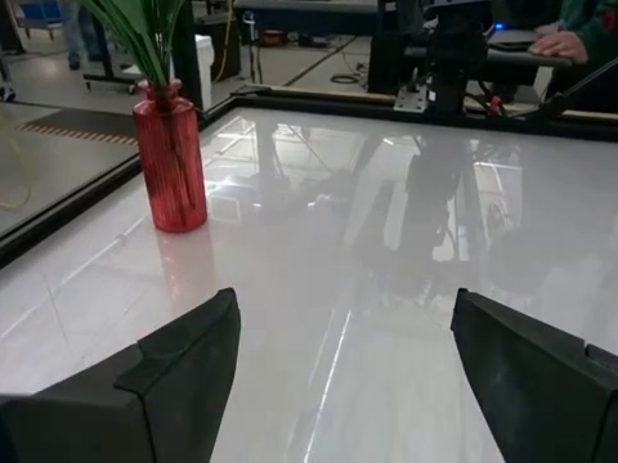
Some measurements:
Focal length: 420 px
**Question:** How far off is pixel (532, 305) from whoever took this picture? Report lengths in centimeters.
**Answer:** 32 cm

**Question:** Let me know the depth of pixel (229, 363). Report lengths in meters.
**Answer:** 0.10 m

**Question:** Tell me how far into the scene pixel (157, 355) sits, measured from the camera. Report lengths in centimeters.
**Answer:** 7 cm

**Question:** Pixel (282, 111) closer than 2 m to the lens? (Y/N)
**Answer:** Y

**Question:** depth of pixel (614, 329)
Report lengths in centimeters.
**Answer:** 30 cm

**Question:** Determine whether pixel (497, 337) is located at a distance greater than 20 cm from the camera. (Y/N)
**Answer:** N

